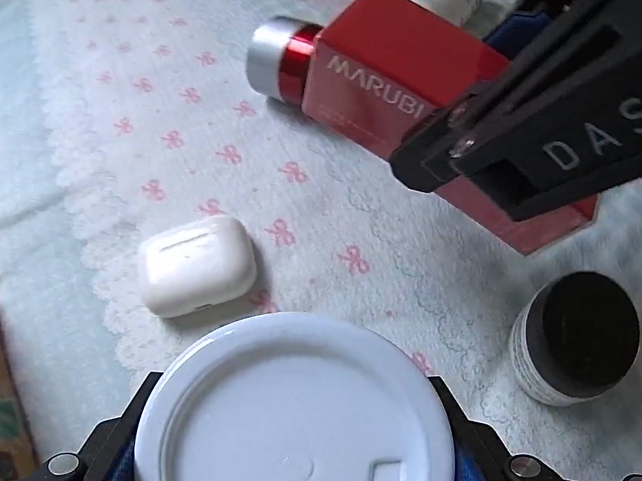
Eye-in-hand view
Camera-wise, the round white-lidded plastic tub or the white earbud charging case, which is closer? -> The round white-lidded plastic tub
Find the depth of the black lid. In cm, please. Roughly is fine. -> 13 centimeters
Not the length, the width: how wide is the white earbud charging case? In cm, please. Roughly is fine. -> 5 centimeters
